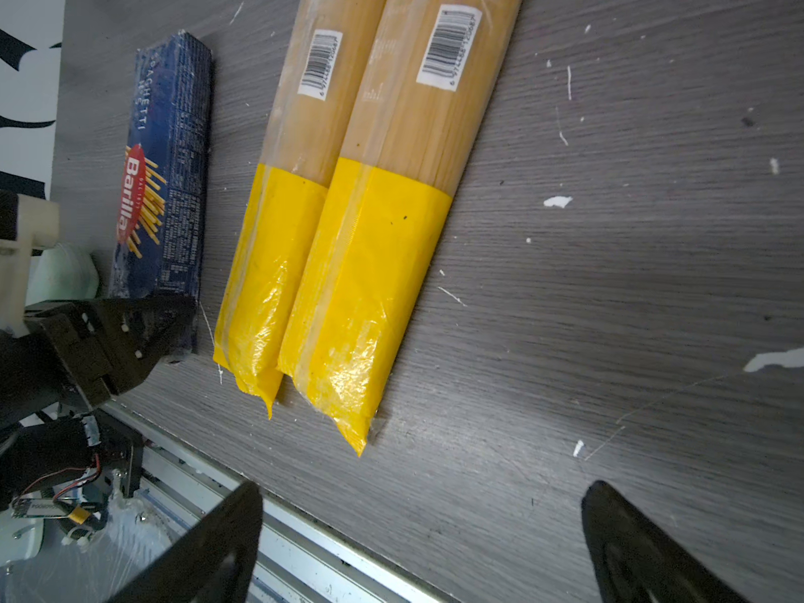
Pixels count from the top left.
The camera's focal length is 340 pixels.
**Question:** Is the narrow dark blue spaghetti box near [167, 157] positioned less than 60 centimeters from the arm's fingertips?
A. Yes B. No
**Answer:** A

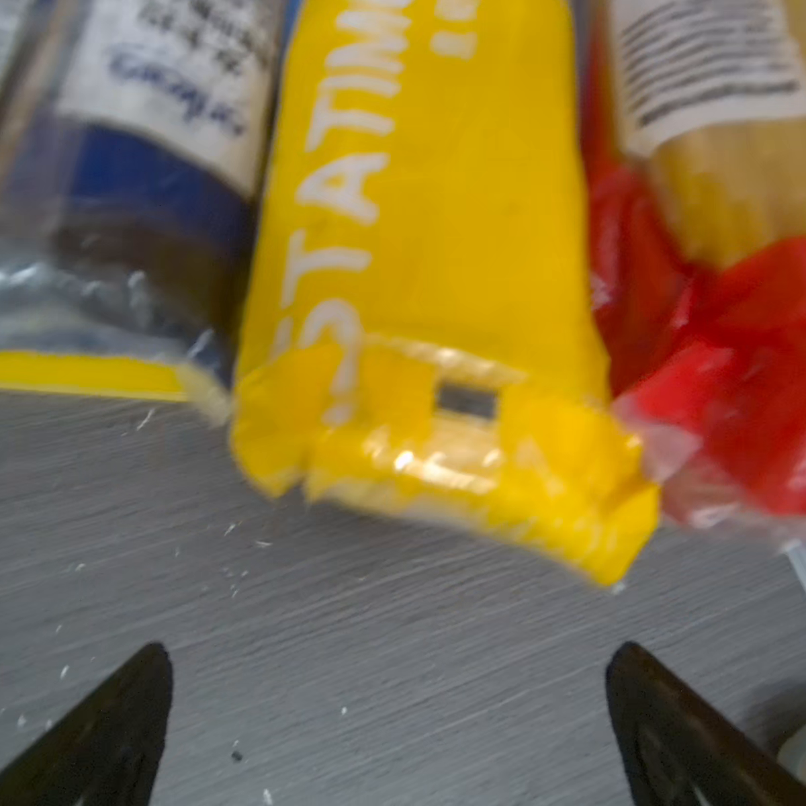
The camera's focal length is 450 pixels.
**Question:** Is the dark blue bag near [58, 230] positioned less than 7 centimeters from the arm's fingertips?
A. No B. Yes
**Answer:** A

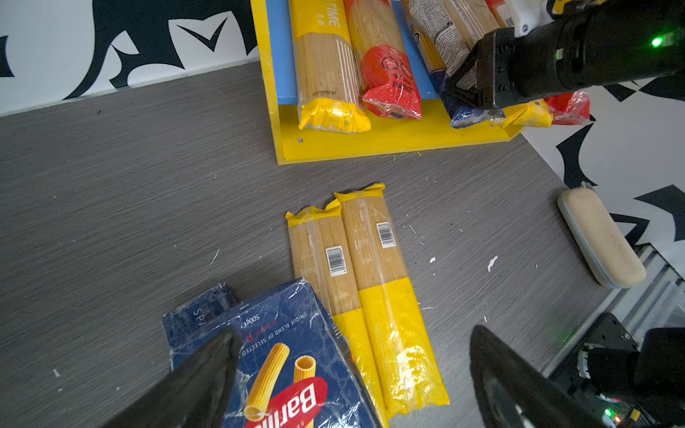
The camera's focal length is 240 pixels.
**Question:** Is the narrow spaghetti box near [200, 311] positioned less than 47 centimeters from the arm's fingertips?
A. No B. Yes
**Answer:** B

